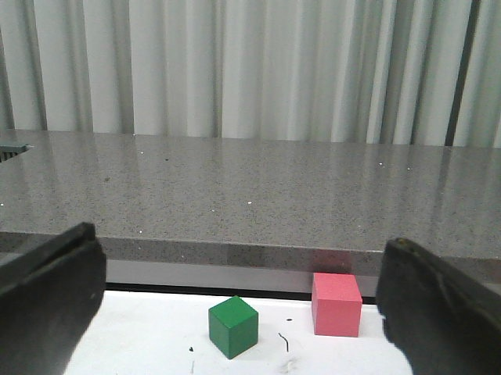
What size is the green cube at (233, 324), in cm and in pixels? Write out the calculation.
Real size ≈ 7.5 cm
Endpoints: (210, 339), (256, 311)
Size in pixels = √((256 − 210)² + (339 − 311)²) = 54 px
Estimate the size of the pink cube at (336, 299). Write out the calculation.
Real size ≈ 8.3 cm
Endpoints: (335, 335), (338, 274)
Size in pixels = √((338 − 335)² + (335 − 274)²) = 61 px
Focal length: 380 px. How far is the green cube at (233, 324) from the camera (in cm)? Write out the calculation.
Depth = focal length × real size ÷ size in pixels = 380 × 7.5 ÷ 54 = 52.8 cm
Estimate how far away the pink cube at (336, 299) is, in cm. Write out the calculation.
Depth = focal length × real size ÷ size in pixels = 380 × 8.3 ÷ 61 = 51.7 cm
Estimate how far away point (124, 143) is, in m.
1.115
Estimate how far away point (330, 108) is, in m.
1.152
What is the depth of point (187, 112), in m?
1.178
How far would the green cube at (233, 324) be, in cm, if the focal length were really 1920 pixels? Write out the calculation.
Depth = focal length × real size ÷ size in pixels = 1920 × 7.5 ÷ 54 = 266.7 cm
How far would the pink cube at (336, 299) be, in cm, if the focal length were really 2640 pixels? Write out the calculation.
Depth = focal length × real size ÷ size in pixels = 2640 × 8.3 ÷ 61 = 359.2 cm
